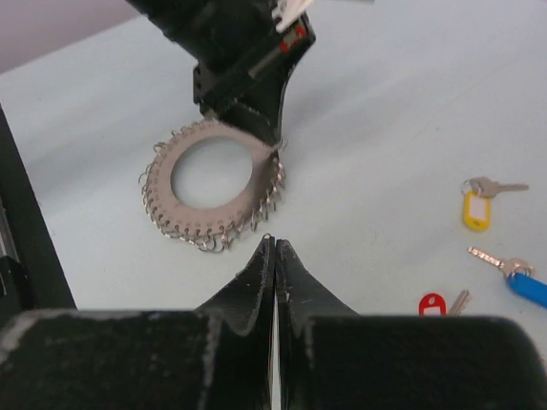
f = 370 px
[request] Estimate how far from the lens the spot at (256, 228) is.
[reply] It's about 35.4 cm away.
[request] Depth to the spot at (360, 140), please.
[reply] About 40.3 cm.
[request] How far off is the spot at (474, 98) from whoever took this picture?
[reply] The depth is 42.4 cm.
